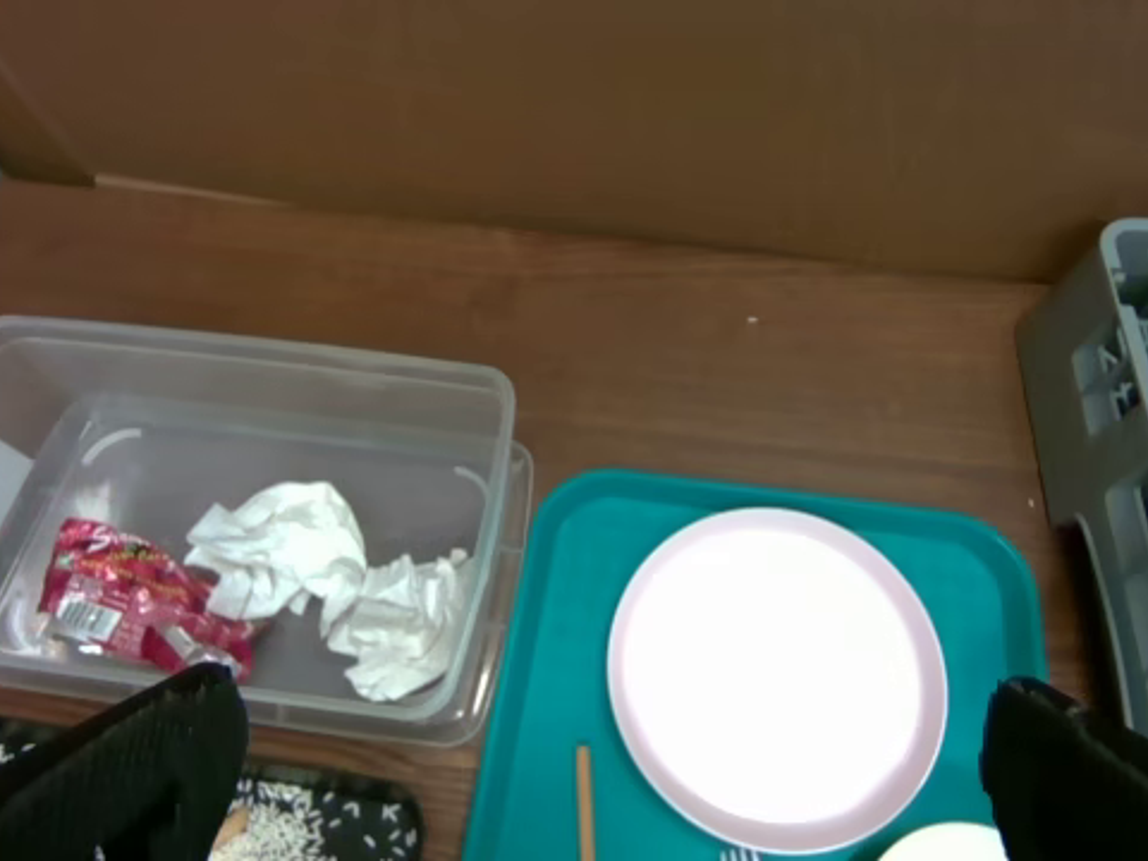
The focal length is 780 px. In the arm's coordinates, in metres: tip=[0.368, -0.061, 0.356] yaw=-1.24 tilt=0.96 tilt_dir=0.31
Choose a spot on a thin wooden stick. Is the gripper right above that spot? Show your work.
Thin wooden stick: at (584, 754)
Going straight down, the gripper lands at: (594, 826)
Offset right in the image ≈ -0.007 m
Offset up in the image ≈ 0.035 m
Image right, in the arm's axes = (cos(yaw), sin(yaw)) = (cos(-1.24), sin(-1.24)) = (0.325, -0.946)
Image up, in the arm's axes = (-sin(yaw), cos(yaw)) = (0.946, 0.325)
Move = offset right × image right + offset up × image up = -0.007 × (0.325, -0.946) + 0.035 × (0.946, 0.325) = (0.031, 0.018) m
New position = tip + move = (0.368, -0.061) + (0.031, 0.018) = (0.399, -0.043) m
Distance to move = √(0.031² + 0.018²) = 0.036 m
Lined up (within 0.02 m)? 0.036 ≥ 0.02, so no
